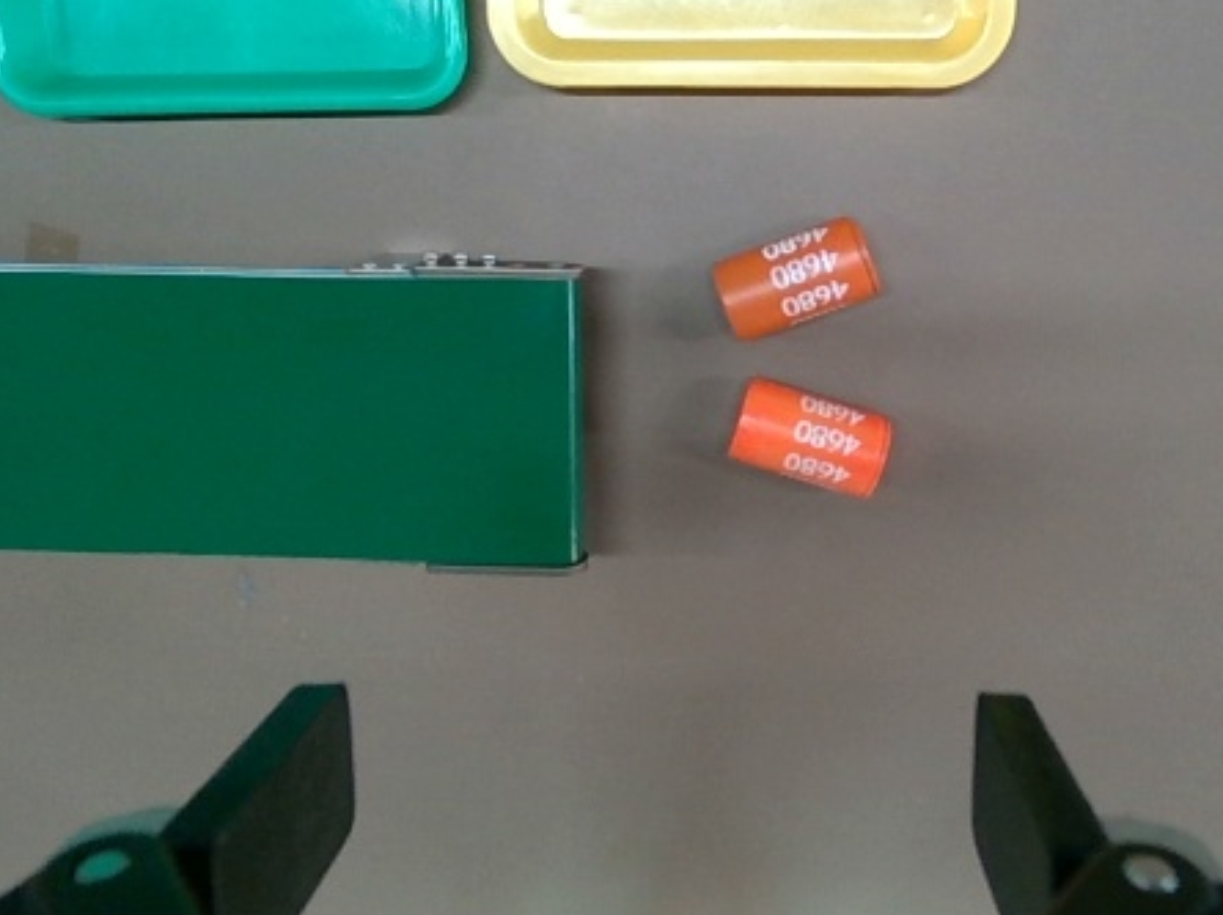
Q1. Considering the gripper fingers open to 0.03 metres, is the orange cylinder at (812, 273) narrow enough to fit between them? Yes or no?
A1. No

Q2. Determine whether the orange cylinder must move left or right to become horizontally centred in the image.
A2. Left

